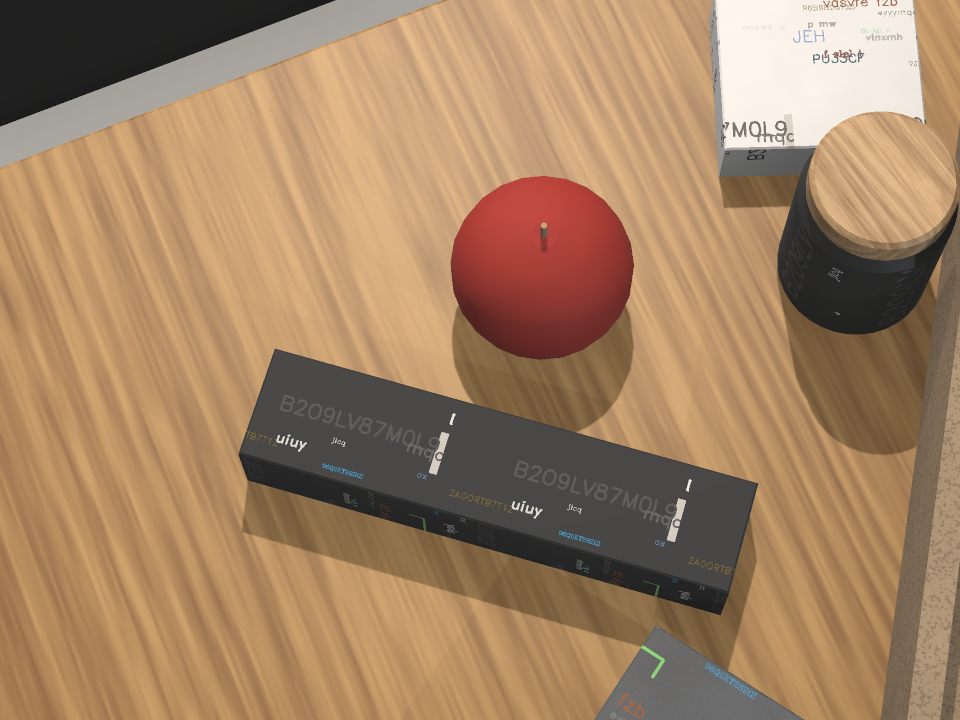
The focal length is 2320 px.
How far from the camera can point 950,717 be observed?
917 millimetres

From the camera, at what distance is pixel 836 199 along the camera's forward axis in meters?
0.892

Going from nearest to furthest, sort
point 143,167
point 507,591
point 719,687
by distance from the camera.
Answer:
point 719,687 < point 507,591 < point 143,167

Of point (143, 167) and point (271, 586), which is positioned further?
point (143, 167)

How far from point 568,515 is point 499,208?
0.125 meters

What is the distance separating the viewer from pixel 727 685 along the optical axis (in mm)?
882

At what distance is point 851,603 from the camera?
3.071ft

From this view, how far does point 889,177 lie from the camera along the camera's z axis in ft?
2.935

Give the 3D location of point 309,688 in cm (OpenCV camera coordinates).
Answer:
(-6.8, 13.1, 92.6)

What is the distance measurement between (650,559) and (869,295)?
0.453ft

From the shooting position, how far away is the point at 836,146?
0.899m

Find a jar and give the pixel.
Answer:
(868,222)

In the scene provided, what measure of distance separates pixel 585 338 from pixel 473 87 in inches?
5.70

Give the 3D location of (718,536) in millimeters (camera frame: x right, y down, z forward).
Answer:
(93, 69, 907)

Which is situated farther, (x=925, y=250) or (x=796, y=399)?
(x=796, y=399)

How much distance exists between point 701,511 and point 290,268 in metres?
0.208

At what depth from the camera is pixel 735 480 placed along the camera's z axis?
36.00 inches

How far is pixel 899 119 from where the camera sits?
0.903 meters
